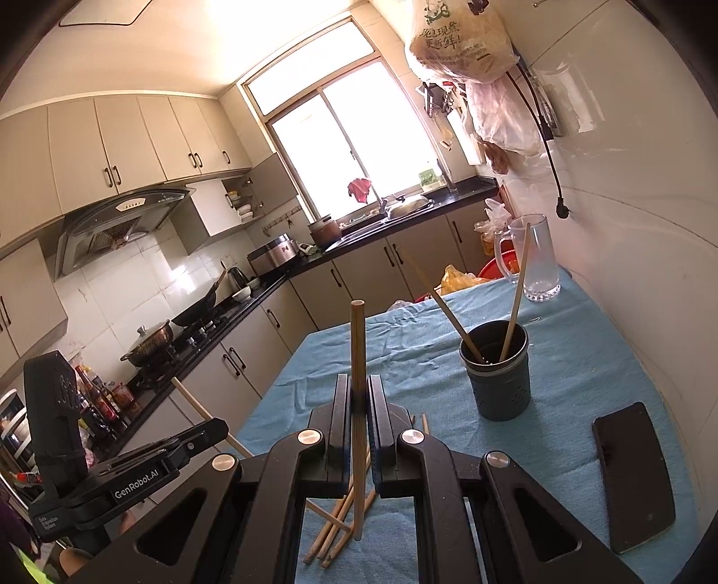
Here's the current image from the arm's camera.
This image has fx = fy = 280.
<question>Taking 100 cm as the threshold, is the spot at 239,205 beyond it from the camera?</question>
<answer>Yep.</answer>
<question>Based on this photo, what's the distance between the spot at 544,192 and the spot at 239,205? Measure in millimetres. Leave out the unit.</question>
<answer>2167</answer>
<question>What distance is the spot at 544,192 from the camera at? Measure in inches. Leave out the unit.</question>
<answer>25</answer>
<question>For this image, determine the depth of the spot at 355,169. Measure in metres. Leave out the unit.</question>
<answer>1.97</answer>
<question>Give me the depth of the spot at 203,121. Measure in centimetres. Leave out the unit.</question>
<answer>156</answer>
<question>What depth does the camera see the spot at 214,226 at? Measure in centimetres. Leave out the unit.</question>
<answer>165</answer>
